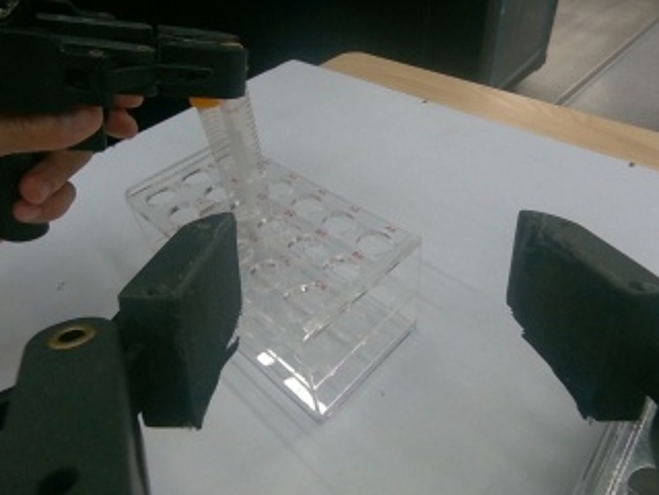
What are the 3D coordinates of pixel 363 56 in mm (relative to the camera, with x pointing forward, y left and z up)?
(604, -47, 258)

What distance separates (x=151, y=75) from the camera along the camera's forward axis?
0.191 meters

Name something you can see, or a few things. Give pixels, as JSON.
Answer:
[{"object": "clear rack", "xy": [320, 256]}]

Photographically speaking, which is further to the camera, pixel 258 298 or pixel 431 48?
pixel 431 48

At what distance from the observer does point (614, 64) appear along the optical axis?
6.704ft

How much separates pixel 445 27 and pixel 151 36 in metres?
1.335

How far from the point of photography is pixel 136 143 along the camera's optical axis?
1.467ft

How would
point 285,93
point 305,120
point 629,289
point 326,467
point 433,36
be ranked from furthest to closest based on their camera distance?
point 433,36 > point 285,93 > point 305,120 > point 326,467 > point 629,289

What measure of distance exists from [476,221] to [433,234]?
0.113 ft

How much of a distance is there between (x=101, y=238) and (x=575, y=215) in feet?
1.158

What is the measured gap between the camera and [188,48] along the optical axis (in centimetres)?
20.4

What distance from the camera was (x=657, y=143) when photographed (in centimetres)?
40.3

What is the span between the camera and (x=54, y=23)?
0.669ft

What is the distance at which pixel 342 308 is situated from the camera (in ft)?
0.616

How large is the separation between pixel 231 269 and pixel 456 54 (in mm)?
1515

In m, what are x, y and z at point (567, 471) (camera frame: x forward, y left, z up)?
(0.198, -0.108, -0.101)

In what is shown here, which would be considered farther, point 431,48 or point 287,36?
point 431,48

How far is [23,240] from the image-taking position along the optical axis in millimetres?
235
